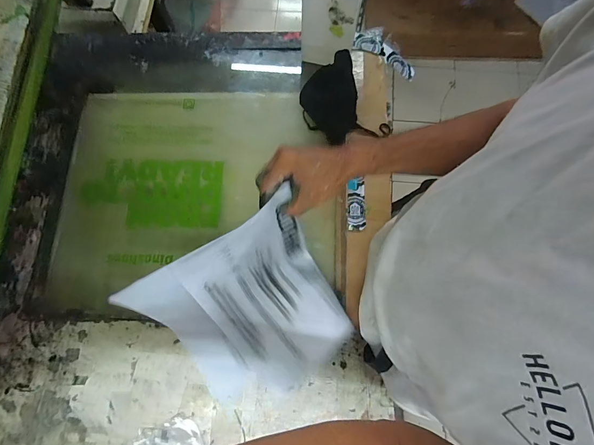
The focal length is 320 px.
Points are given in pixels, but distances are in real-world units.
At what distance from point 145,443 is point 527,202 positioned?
572 mm

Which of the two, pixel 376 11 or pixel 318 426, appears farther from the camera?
pixel 376 11

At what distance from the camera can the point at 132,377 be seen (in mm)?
507

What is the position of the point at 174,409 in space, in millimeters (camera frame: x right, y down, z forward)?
(-189, 287, 495)

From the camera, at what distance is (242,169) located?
0.60m

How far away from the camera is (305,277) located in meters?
0.51

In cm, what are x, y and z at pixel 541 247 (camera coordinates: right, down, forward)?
(14.1, 1.4, 19.0)

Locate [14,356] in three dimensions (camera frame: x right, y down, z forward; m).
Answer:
(-0.447, 0.211, 0.502)

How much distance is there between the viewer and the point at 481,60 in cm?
150.6

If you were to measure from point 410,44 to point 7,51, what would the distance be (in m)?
1.60

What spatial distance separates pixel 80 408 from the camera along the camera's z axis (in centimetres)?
49.1

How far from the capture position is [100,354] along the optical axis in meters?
0.51

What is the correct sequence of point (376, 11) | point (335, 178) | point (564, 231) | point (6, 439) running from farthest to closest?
1. point (376, 11)
2. point (6, 439)
3. point (335, 178)
4. point (564, 231)

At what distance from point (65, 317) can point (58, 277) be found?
0.07 metres

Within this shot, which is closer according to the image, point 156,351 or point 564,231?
point 564,231

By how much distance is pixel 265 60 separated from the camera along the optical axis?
25.53 inches

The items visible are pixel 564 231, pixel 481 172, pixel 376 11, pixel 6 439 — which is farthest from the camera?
pixel 376 11

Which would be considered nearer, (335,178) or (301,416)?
(335,178)

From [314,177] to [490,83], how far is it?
5.074ft

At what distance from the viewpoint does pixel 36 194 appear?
1.853ft

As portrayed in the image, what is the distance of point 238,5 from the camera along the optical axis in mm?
1515

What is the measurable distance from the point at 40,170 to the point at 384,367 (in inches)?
26.27

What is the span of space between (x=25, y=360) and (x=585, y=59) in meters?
0.76
